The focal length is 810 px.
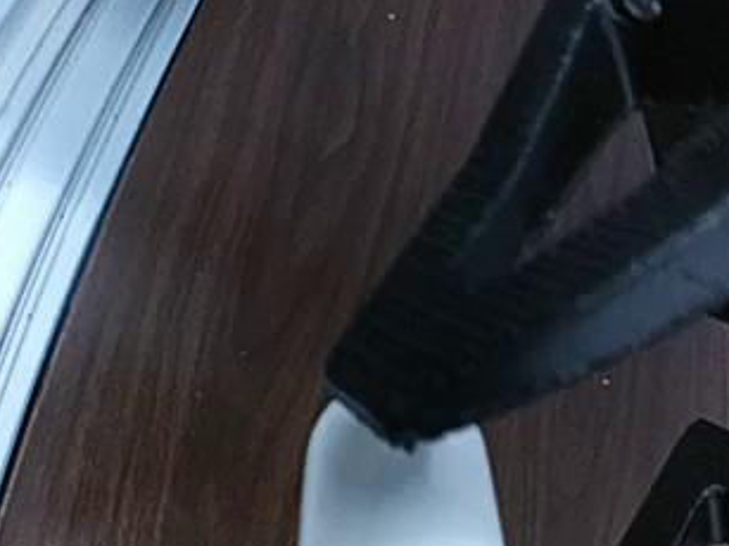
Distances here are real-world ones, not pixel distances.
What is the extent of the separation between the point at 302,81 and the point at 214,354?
15.3 centimetres

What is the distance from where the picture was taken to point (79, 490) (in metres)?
0.285

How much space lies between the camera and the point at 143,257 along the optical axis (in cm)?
33.0

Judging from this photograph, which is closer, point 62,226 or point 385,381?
point 385,381

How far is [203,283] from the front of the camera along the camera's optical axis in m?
0.340

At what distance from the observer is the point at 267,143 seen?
381 mm

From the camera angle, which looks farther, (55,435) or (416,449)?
(55,435)

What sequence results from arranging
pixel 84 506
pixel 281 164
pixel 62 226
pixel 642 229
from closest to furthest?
1. pixel 642 229
2. pixel 84 506
3. pixel 62 226
4. pixel 281 164

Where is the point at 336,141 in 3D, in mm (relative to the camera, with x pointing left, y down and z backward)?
(14, -66, -403)

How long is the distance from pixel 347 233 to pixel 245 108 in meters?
0.078

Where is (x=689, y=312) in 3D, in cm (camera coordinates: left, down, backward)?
(-2.8, 0.3, -6.5)

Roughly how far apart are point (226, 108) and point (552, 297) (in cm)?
33.0

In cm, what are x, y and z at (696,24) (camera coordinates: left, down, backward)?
(-4.0, -3.0, -8.8)

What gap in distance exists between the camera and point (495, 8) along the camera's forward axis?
0.510 meters

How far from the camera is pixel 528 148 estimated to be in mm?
86

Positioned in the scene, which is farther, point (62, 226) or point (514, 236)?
point (62, 226)

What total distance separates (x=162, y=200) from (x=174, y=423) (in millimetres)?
97

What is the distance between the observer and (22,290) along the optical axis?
29.6 cm

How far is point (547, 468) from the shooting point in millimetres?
406

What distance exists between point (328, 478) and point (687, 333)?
1.555 feet

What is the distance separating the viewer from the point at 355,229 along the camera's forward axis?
0.392m

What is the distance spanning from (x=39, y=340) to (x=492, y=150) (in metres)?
0.252

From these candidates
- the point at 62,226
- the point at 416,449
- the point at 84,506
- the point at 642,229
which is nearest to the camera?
the point at 642,229
